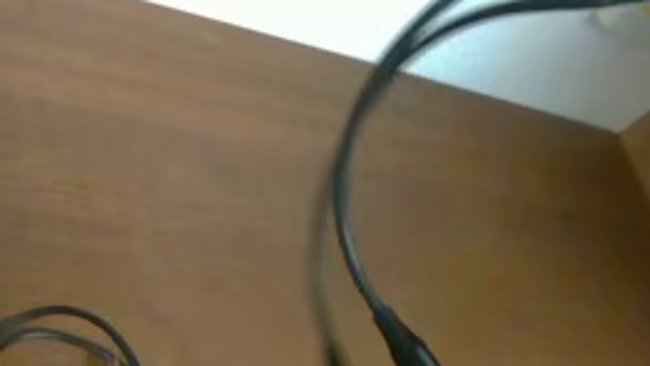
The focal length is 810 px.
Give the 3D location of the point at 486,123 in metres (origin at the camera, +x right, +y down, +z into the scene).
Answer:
(0.179, -0.066, 0.994)

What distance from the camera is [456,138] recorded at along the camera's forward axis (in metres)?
0.939

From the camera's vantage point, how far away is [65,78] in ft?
2.095

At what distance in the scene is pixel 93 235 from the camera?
0.567m

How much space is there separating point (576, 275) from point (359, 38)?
1.117ft

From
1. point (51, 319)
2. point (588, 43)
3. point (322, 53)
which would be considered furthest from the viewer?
point (588, 43)

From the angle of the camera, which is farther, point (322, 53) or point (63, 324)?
point (322, 53)

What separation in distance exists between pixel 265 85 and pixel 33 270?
1.100 feet

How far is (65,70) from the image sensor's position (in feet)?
2.113

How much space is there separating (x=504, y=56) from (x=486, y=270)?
0.902ft

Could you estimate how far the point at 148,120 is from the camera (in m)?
0.668

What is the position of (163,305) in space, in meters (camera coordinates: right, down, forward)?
(-0.117, 0.088, 0.570)

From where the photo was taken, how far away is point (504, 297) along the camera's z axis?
819mm

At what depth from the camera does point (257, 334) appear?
1.993ft

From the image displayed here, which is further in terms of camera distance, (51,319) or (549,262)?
(549,262)

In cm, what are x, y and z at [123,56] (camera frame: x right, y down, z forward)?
(-17.5, -11.0, 69.4)

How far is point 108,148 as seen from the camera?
624mm

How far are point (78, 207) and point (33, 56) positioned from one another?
0.145 meters

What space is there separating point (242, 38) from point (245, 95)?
0.077m

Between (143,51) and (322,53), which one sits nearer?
(143,51)

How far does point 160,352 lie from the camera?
1.792 feet

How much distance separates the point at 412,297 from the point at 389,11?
302 mm

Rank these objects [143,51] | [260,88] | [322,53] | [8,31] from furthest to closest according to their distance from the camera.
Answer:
[322,53] → [260,88] → [143,51] → [8,31]
